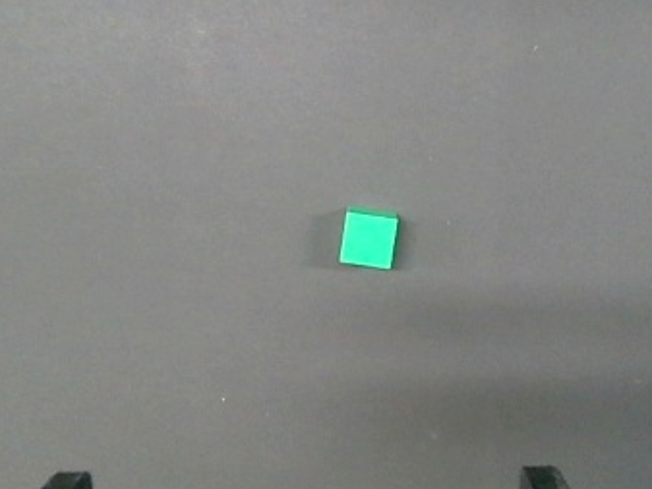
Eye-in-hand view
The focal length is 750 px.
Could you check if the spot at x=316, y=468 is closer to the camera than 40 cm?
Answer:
no
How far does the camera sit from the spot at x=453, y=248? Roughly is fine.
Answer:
~54 cm
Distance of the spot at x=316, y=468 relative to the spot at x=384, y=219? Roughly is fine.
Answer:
~20 cm
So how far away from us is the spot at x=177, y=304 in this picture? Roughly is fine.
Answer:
~56 cm
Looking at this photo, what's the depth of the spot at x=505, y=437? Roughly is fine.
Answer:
~56 cm
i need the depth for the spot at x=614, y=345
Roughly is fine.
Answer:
~55 cm
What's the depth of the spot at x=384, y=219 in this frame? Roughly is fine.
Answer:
~52 cm
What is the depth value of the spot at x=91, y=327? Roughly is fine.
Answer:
~56 cm
